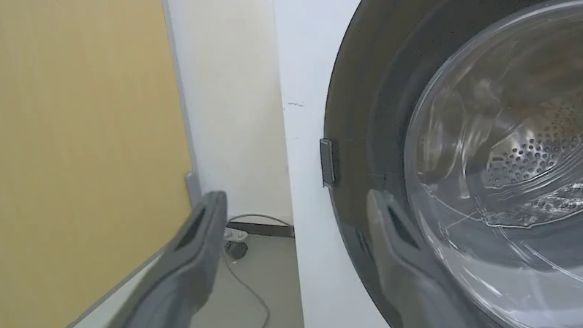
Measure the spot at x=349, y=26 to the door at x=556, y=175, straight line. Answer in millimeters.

304 mm.

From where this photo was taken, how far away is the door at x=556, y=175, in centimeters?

41.1 cm.

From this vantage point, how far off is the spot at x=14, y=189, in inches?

26.4 in.

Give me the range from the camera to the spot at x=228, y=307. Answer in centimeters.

89.5 cm.

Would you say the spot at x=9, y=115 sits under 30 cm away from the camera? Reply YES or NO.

NO.

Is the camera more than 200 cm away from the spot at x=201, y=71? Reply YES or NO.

NO.

